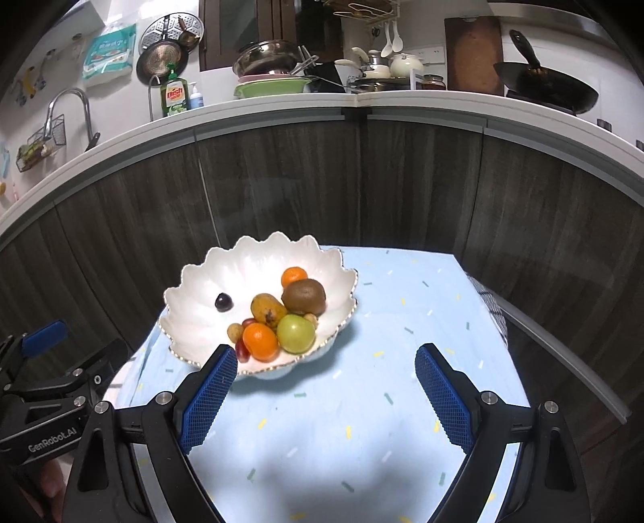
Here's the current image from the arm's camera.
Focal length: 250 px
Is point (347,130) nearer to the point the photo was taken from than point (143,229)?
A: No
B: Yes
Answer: A: No
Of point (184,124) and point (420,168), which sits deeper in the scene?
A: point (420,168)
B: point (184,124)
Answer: A: point (420,168)
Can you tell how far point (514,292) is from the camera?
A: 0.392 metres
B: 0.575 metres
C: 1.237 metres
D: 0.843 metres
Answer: A: 0.392 metres
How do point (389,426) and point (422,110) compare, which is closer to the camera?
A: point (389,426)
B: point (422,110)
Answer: A: point (389,426)
